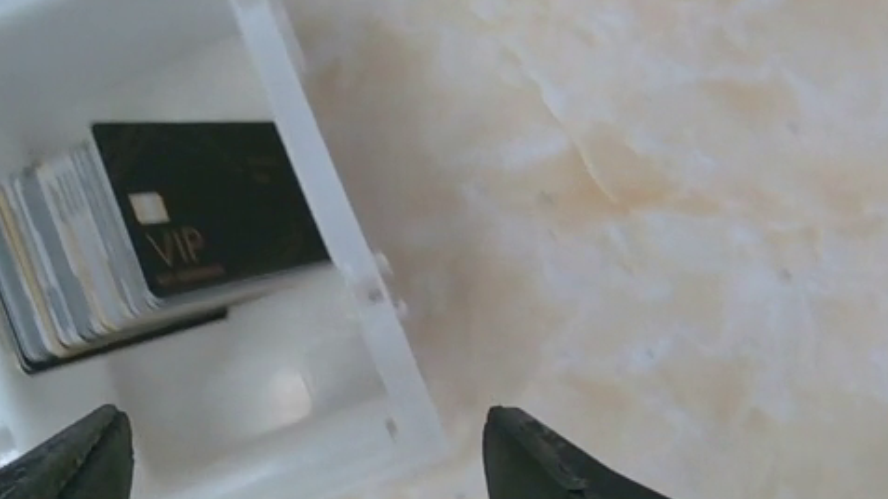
[INFO] the black card forward offset from fingertips along the gripper's axis: 10.5 cm.
[INFO] the black card horizontal side vs hand: Left.
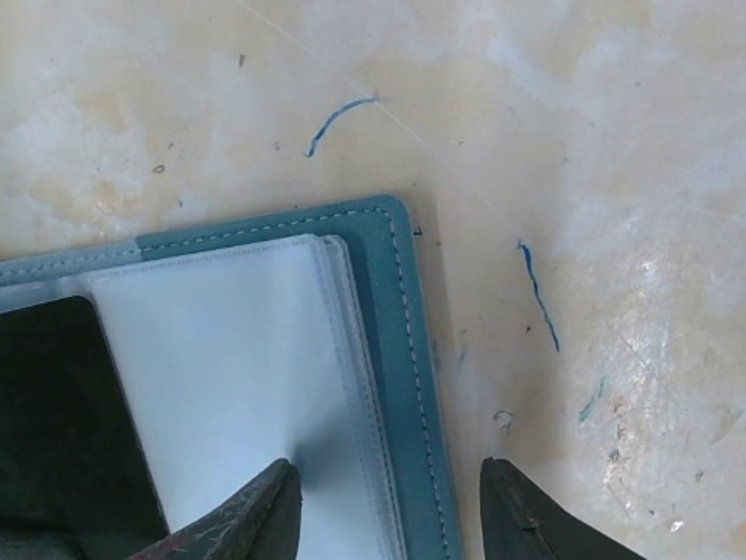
[INFO] the teal wallet forward offset from fingertips along the gripper's axis: 3.3 cm.
